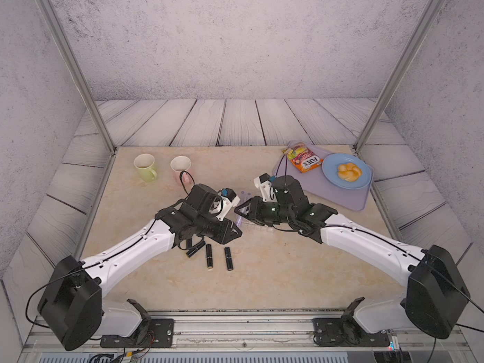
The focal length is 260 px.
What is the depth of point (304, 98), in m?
1.076
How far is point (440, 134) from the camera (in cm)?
81.1
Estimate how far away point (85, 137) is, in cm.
105.5
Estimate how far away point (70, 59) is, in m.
0.916
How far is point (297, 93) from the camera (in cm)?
105.6
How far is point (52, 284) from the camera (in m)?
0.433
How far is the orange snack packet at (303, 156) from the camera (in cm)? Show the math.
True span ≈ 14.5 cm
Edge pixels: (292, 144), (314, 168)
Span in pixels = √((314 - 292)² + (168 - 144)²) = 33 px
Depth = focal length × true span / span in pixels = 260 × 14.5 / 33 = 114.2 cm
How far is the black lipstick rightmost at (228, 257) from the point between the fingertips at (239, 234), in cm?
14.7
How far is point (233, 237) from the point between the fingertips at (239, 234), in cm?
4.3
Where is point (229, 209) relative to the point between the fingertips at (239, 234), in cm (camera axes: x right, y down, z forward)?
-3.1, -8.5, -5.4
